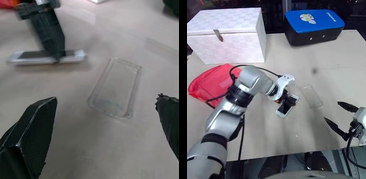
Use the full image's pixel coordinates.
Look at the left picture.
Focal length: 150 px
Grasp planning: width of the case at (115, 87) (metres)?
0.065 metres
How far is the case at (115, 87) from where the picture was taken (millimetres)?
236 millimetres
